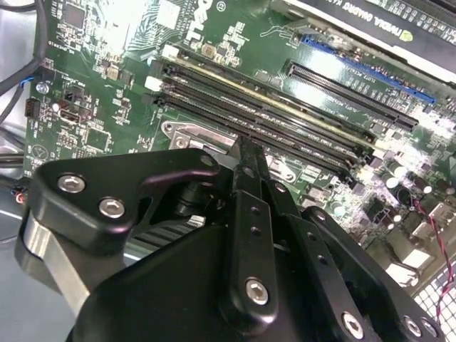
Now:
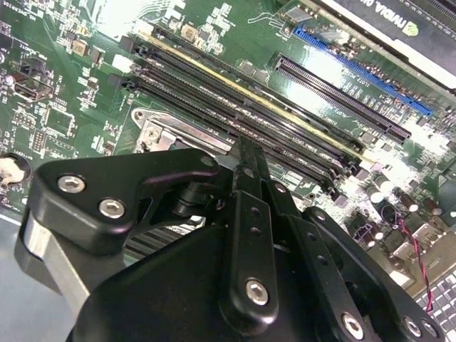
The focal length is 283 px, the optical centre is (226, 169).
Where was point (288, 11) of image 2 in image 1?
[298, 27]
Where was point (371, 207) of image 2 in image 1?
[387, 192]
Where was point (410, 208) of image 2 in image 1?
[424, 190]
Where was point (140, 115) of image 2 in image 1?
[169, 127]
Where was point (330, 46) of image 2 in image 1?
[336, 51]
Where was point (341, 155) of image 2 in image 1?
[355, 147]
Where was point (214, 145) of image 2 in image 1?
hidden
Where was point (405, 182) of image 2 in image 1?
[417, 166]
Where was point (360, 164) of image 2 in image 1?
[374, 154]
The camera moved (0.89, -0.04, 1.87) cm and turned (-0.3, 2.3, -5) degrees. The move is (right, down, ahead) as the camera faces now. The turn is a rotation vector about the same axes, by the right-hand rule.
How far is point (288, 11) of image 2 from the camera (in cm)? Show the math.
Same point in image 1: (298, 27)
Lens distortion: small
With the camera's turn undone = (298, 27) rotated by (0.3, -2.3, 5) degrees = (298, 33)
Shift in y = 33 − 11 = 22 px
Pixels from centre = 33 − 169 = -136 px
Depth = (focal length × move down − pixels from centre × move ahead) ÷ shift = (283 × (-0.04) − (-136) × 1.87) ÷ 22 = (-11.32 − (-254.32)) ÷ 22 = 243 ÷ 22 = 11.0 cm
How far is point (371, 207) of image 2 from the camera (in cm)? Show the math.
Same point in image 1: (387, 192)
Lens distortion: small
With the camera's turn undone = (387, 192) rotated by (0.3, -2.3, 5) degrees = (370, 203)
Shift in y = 203 − 207 = -4 px, too small to triangulate
Estimated depth ≈ 19.8 cm
